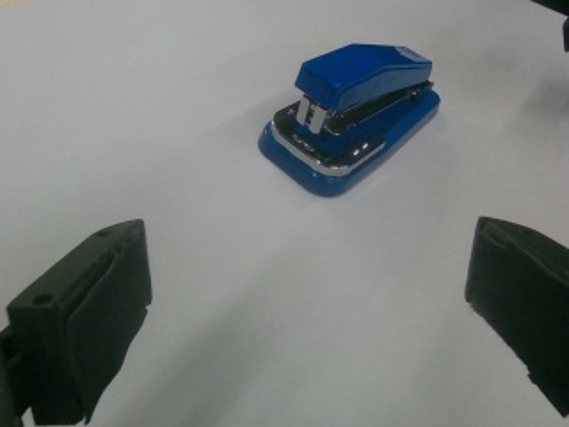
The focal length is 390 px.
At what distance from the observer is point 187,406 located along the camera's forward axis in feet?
0.426

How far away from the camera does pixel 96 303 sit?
0.229ft

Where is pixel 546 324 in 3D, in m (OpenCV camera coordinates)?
(0.049, 0.021, 0.073)

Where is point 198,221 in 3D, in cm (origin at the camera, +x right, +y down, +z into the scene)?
(-4.0, 0.4, 17.7)

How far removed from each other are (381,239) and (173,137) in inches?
4.79

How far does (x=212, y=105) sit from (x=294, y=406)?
170 mm

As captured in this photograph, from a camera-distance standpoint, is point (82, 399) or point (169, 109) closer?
point (82, 399)

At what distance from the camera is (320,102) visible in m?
0.178

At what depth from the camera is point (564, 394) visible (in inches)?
2.75

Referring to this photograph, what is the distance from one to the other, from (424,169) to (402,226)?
5.1 cm

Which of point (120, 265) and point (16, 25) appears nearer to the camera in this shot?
point (120, 265)

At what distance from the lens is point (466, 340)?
166 millimetres

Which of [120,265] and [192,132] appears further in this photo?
[192,132]

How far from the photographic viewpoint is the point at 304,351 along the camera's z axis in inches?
5.89

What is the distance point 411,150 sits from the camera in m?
0.242

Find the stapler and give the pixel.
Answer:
(351,114)

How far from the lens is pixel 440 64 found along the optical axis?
320mm

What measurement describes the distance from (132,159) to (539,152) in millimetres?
264
